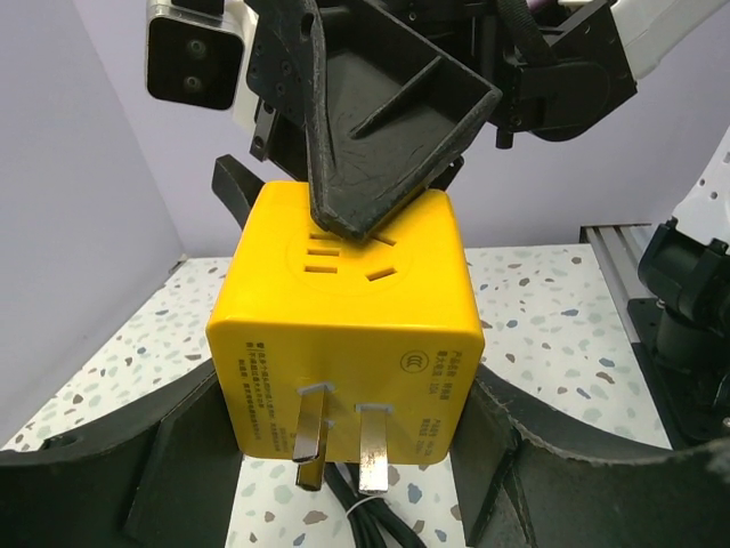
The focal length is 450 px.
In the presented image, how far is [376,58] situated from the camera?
0.499ft

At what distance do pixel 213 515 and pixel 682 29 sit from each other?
0.326 meters

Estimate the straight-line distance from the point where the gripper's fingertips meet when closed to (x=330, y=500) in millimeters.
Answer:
303

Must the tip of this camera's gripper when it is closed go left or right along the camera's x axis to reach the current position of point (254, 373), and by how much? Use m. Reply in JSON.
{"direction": "left", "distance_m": 0.019}

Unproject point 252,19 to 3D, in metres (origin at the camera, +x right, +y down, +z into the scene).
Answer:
(-0.054, -0.117, 0.200)

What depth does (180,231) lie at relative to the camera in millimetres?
870

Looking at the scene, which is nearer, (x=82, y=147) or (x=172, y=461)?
(x=172, y=461)

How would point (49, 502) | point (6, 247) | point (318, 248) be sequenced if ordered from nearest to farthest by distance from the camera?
point (49, 502) → point (318, 248) → point (6, 247)

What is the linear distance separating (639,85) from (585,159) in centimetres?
11.2

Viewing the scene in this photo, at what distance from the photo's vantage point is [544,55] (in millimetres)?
232

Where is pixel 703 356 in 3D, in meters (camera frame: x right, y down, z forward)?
(0.309, 0.074, 0.410)

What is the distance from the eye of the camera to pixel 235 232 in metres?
0.846

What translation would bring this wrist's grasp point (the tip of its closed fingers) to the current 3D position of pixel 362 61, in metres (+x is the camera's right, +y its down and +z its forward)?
(0.005, -0.098, 0.002)

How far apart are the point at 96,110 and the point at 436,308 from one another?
2.609 feet

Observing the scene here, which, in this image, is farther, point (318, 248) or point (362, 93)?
point (362, 93)

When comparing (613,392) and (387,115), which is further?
(613,392)

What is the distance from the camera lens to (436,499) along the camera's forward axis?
1.248 ft

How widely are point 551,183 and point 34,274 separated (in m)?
0.743

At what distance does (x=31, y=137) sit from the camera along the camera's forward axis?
59.1 cm

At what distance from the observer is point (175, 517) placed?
83mm

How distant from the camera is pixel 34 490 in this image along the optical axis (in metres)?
0.048

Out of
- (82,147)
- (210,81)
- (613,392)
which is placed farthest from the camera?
(82,147)

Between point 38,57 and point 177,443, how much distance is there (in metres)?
0.747

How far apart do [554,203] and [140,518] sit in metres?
0.713

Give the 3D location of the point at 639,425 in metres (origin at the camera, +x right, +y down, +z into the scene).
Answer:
(0.247, 0.136, 0.407)

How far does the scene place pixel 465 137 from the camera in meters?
0.136

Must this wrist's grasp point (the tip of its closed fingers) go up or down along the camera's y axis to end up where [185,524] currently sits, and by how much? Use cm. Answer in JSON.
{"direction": "down", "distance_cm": 2.5}
